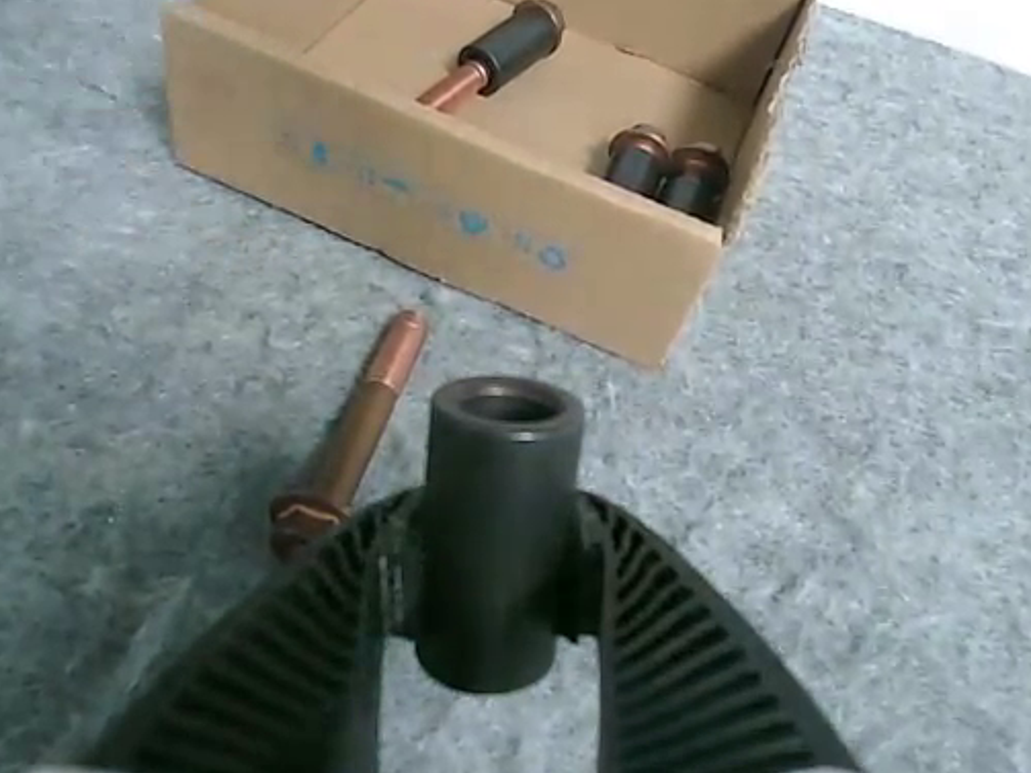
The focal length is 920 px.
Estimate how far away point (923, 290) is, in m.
0.30
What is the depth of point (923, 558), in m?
0.23
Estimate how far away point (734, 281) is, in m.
0.29
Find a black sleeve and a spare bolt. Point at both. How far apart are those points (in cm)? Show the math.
Black sleeve: pixel (505, 460), depth ~ 11.3 cm
Spare bolt: pixel (349, 441), depth ~ 21.1 cm
Gap in the image plane ~ 4.0 cm
Depth gap = 21.1 - 11.3 = 9.8 cm
Total distance = sqrt(gap in the image plane**2 + depth gap**2) = sqrt(4.0**2 + 9.8**2) = 10.6 cm
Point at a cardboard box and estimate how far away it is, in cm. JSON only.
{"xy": [437, 195], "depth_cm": 23.7}
